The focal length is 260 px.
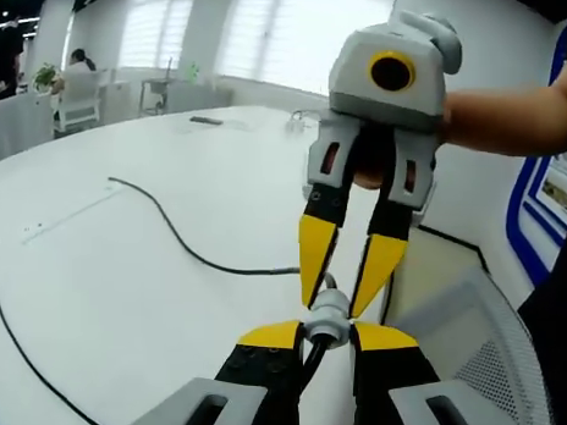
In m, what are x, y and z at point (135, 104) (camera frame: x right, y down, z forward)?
(-2.181, -1.486, 3.024)

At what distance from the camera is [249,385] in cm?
6.7

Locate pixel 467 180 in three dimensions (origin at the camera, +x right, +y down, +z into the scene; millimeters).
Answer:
(1709, -304, 1967)

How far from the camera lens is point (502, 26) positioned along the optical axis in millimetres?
1225

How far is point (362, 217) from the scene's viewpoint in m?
0.627

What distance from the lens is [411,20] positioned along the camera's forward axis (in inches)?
4.86

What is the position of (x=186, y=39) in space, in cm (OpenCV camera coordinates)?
(-141.4, -227.3, 274.5)

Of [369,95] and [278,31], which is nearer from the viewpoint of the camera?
[369,95]

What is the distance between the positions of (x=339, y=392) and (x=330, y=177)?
0.796 feet

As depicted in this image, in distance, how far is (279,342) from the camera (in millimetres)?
90

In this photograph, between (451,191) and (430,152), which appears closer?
(430,152)

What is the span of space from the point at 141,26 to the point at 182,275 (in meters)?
4.708

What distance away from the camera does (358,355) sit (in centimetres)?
7.9

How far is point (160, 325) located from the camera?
274 mm

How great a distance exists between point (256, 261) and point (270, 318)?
0.375ft

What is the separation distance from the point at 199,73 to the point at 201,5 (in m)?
1.018

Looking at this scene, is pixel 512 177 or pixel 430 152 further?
pixel 512 177

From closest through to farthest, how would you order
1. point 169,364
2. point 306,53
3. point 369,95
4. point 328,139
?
1. point 369,95
2. point 328,139
3. point 169,364
4. point 306,53

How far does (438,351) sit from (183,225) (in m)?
0.451

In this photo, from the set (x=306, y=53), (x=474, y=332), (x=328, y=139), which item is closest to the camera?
(x=328, y=139)

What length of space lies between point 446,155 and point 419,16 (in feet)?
7.762

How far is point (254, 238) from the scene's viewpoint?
47.2cm

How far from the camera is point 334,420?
20.4 cm
